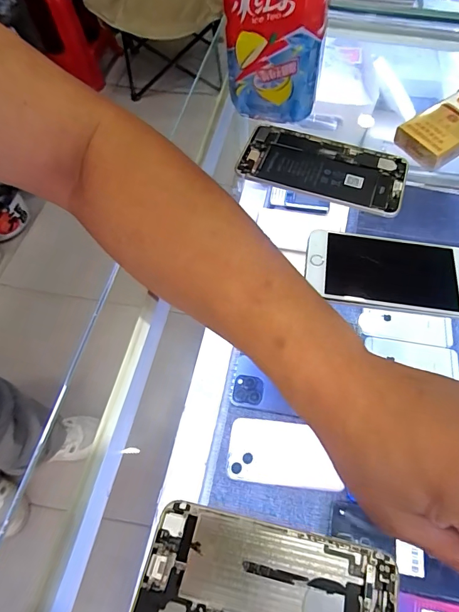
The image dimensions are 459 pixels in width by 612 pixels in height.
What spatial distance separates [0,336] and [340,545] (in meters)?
1.39

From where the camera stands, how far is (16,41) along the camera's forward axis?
9.72 inches

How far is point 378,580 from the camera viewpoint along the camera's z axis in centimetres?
22.4

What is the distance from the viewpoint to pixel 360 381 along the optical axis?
0.22 m

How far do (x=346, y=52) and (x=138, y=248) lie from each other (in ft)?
2.36

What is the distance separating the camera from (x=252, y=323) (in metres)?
0.24

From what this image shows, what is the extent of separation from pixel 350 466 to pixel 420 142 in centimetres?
30.5

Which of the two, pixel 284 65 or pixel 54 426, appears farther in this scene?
pixel 54 426

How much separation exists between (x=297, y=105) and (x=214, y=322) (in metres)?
0.24

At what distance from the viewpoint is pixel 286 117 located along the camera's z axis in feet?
1.30

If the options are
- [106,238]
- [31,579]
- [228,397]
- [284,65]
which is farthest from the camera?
[31,579]

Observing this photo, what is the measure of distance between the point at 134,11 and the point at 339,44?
1255mm

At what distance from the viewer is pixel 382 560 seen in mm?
227

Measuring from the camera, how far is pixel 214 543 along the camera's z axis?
244 millimetres

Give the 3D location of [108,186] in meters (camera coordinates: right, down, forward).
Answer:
(-0.078, -0.081, 0.270)

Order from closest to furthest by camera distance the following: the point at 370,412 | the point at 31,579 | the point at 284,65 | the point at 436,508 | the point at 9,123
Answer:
the point at 436,508 → the point at 370,412 → the point at 9,123 → the point at 284,65 → the point at 31,579

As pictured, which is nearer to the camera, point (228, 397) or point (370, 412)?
point (370, 412)

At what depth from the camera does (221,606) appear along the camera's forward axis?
22.8 cm

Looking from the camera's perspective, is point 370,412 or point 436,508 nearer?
point 436,508

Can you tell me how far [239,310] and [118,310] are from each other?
1129 mm

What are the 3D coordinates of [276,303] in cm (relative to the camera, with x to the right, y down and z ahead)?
(3.0, -0.3, 24.0)

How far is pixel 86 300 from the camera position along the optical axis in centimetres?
135.9

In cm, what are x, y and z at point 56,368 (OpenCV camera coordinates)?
(-54.7, 19.1, 138.7)
